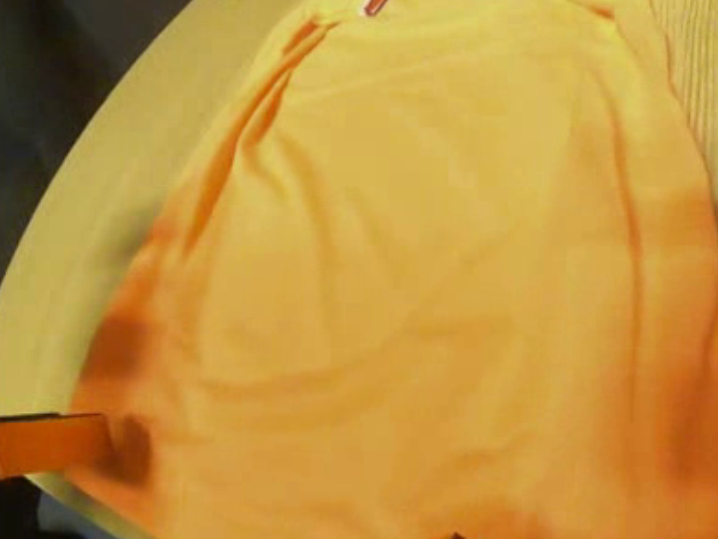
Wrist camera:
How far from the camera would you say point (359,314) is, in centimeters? 23.6 cm
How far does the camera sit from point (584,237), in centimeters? 19.5 cm
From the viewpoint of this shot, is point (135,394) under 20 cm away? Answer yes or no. No
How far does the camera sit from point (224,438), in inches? 9.7 in
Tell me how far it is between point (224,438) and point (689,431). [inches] 7.4 in
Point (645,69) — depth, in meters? 0.221 m
